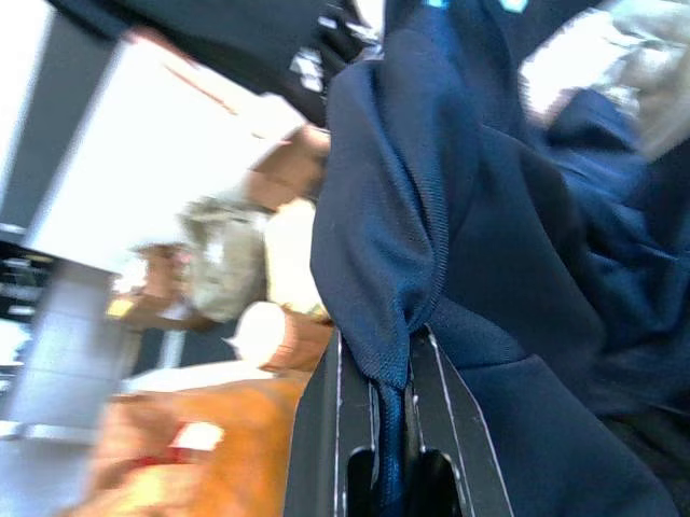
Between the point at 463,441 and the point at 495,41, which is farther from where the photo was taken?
the point at 495,41

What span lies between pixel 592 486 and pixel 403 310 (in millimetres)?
73

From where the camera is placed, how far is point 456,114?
11.1cm

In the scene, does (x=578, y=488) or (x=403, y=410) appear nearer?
(x=403, y=410)

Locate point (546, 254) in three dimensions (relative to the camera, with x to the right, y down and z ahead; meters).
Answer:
(0.063, -0.001, 0.138)

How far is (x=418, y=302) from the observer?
0.280 feet

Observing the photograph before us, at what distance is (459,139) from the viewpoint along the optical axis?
11.3 centimetres

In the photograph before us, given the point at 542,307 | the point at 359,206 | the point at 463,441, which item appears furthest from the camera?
the point at 542,307

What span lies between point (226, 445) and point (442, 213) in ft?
1.202

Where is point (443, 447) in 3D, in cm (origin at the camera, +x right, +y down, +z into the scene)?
(1.4, 2.9, 6.6)

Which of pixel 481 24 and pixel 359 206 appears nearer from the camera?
pixel 359 206

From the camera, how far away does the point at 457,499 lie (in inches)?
2.42

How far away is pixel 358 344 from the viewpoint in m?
0.080

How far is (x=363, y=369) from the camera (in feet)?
0.253

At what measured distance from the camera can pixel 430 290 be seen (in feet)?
0.285

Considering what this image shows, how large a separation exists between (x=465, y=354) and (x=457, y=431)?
42 millimetres

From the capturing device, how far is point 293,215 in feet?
2.890

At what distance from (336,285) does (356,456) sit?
0.118 ft

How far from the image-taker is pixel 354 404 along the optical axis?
0.071m

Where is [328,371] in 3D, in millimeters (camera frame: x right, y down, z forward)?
(-4, 20, 79)

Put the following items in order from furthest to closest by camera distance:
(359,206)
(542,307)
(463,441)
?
(542,307), (359,206), (463,441)
